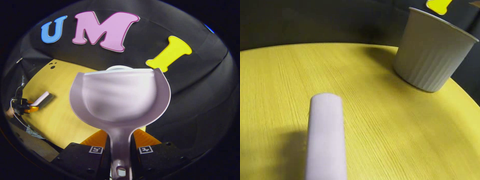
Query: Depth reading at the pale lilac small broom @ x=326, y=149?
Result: 4.5 inches.
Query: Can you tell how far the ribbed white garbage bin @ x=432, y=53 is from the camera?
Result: 14.2 inches.
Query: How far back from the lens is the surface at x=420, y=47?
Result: 14.8 inches.
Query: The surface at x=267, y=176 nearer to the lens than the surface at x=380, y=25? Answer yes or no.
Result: Yes.
